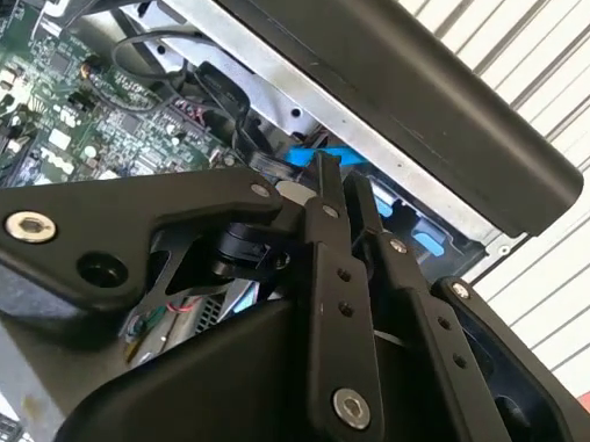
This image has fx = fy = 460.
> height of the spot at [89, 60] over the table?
19 millimeters.
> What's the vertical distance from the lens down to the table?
325 millimeters.
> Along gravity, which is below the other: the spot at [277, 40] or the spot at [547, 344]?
The spot at [547, 344].
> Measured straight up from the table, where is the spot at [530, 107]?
0 millimeters.
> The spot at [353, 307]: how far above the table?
258 millimeters.
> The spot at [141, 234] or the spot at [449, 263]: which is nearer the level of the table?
The spot at [449, 263].
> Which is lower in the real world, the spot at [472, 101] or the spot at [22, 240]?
The spot at [472, 101].
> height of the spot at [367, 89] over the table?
160 millimeters.
